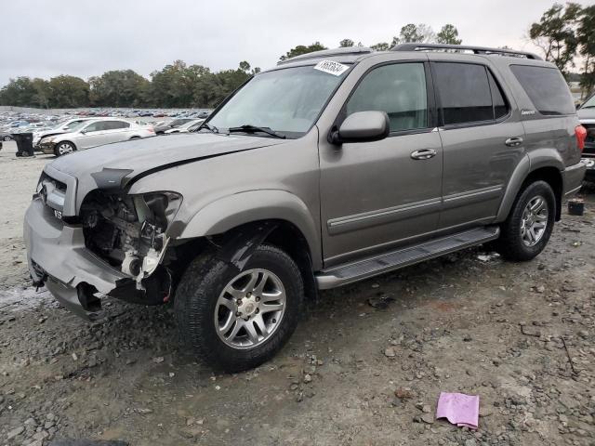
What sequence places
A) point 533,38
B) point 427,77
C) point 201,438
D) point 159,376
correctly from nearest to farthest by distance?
point 201,438
point 159,376
point 427,77
point 533,38

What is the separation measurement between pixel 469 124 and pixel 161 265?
2.68m

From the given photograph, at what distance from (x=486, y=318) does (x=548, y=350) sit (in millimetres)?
522

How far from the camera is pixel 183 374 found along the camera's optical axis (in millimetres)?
2797

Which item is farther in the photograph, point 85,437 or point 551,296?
point 551,296

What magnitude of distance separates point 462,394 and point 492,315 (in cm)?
113

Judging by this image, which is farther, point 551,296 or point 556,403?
point 551,296

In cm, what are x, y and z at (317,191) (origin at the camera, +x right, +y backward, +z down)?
(13, -283, -20)

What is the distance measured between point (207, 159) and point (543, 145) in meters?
3.27

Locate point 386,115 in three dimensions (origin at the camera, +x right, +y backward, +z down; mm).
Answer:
(557, -2832, -674)

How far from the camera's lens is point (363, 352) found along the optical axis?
3006mm

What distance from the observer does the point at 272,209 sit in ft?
8.54

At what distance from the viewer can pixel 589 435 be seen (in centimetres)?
221

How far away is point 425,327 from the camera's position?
10.8 ft

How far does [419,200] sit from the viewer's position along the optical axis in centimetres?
337

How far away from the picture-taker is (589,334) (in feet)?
10.3

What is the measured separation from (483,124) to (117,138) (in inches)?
641

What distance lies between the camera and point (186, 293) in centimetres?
251

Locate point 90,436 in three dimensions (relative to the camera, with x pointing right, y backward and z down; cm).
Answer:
(-105, -228, 108)

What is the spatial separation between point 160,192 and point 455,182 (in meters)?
2.31

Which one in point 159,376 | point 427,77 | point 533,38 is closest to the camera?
point 159,376

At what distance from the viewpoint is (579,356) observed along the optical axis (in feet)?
9.46
